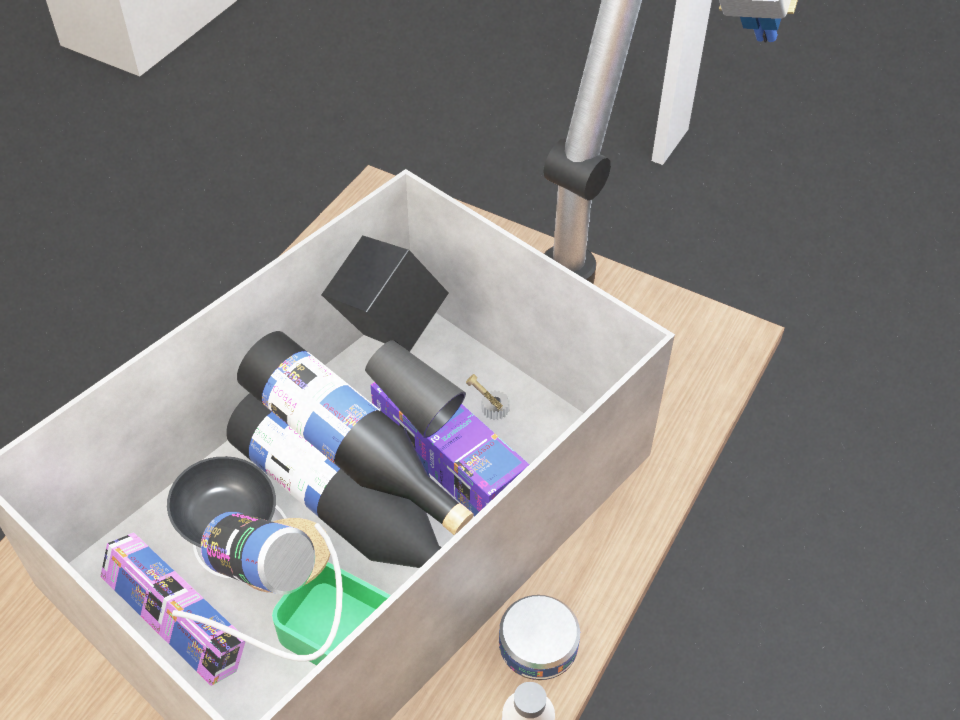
Work out how far the gear seen at (492,409) is from the camera's viewpoint. (in m) Just the number. Answer: 1.39
Checking: how far is the gear seen at (492,409) from the can seen at (539,637) in m? Just the number. Answer: 0.32
Which is closer to the camera if you compare the point at (339,560) and the point at (929,116)? Answer: point at (339,560)
The cup seen at (414,388) — depth in m? Just the number. Answer: 1.25
